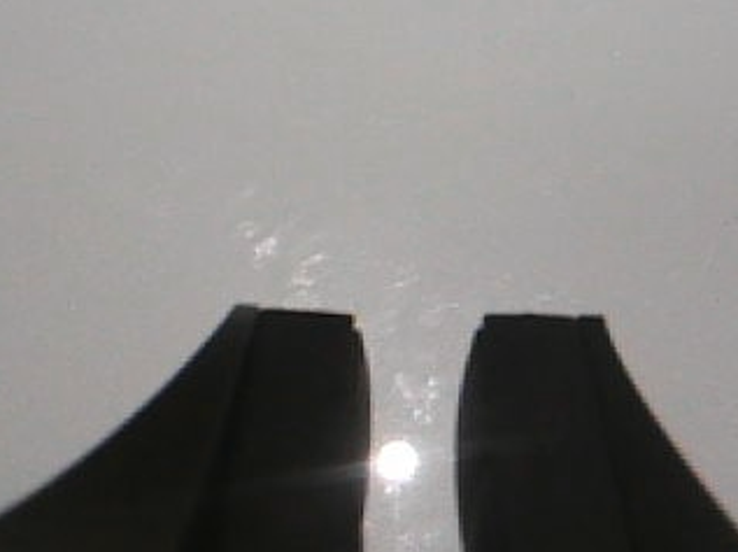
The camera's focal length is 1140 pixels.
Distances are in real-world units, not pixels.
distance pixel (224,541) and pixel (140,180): My estimate is 42cm.
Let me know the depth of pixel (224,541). The camera is 8cm from pixel (224,541).
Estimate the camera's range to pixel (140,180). I'd say 49cm.
